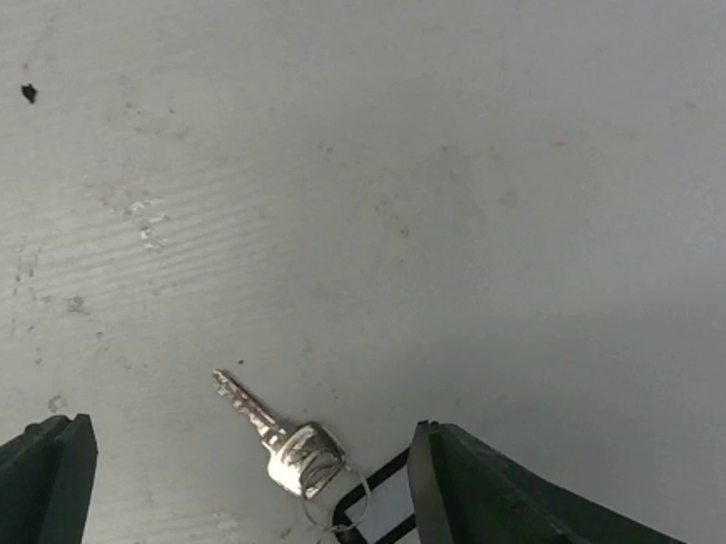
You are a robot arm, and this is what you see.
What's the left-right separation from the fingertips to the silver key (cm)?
1.7 cm right
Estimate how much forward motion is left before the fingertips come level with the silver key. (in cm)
roughly 4.7 cm
